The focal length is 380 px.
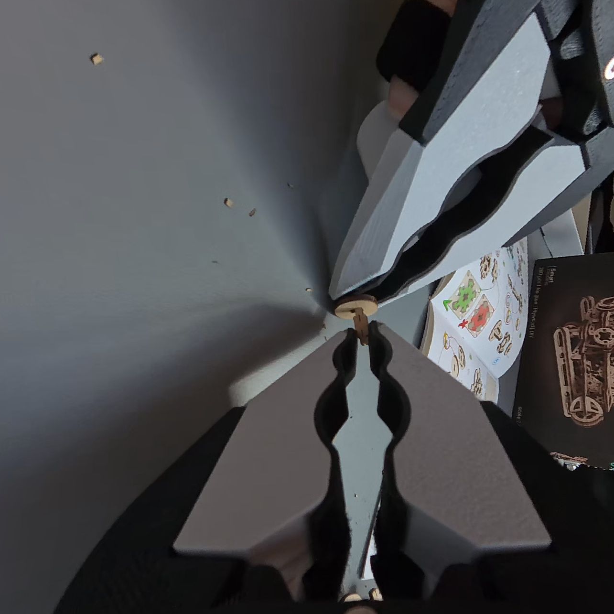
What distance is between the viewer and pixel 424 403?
90 millimetres

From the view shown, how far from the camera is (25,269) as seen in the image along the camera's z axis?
0.314 feet

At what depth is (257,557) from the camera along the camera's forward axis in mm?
60

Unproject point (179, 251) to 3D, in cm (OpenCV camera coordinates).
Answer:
(-3.3, -1.4, 11.9)

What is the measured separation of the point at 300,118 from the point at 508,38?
0.072 m

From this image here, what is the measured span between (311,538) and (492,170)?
5.44 inches

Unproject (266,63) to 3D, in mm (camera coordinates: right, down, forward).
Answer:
(-10, -77, 144)

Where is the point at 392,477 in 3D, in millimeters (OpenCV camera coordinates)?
(17, 34, 70)

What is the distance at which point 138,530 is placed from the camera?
0.067m

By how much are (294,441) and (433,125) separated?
96 millimetres

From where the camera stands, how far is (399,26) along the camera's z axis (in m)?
0.136

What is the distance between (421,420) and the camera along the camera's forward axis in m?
0.084

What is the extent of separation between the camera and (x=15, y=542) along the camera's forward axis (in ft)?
0.291

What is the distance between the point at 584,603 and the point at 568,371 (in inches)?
13.39

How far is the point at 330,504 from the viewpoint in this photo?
0.221 ft

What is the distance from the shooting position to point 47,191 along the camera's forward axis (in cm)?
10.0
